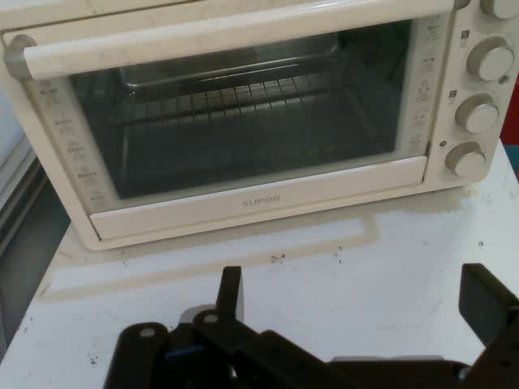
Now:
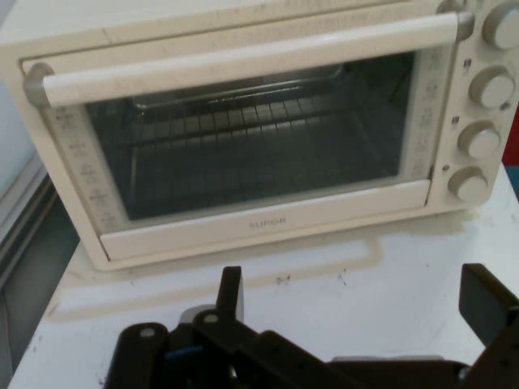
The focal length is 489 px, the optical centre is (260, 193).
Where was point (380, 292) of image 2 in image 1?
[375, 270]
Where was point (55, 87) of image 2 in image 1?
[37, 59]
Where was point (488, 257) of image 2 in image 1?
[486, 237]
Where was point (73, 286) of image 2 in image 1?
[64, 266]
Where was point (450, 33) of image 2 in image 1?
[447, 1]
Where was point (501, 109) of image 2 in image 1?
[500, 82]
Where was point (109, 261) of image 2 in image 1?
[101, 240]
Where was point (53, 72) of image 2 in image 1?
[34, 43]
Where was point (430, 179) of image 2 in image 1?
[427, 155]
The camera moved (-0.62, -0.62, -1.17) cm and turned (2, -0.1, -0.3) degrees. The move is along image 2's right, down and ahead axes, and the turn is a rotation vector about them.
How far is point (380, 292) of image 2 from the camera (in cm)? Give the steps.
Match in image 1: (375, 270)
Lens distortion: small
Corrected for the turn = (375, 270) rotated by (-2, 0.1, 0.3) degrees = (376, 288)
Disparity in x = 376 - 380 = -4 px, too small to triangulate
Estimated depth: about 54.8 cm
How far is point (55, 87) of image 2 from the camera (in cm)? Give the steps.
Match in image 1: (37, 59)
Lens distortion: small
Corrected for the turn = (37, 59) rotated by (-2, 0.1, 0.3) degrees = (41, 76)
Disparity in x = 41 - 55 = -14 px
Pixels from centre = 41 - 260 = -219 px
Depth = (focal length * move right - pixels from centre * move ahead) / disparity = (489 * (-0.62) - (-219) * (-1.17)) / (-14) = (-303.18 - 256.23) / (-14) = -559.41 / (-14) = 40.0 cm
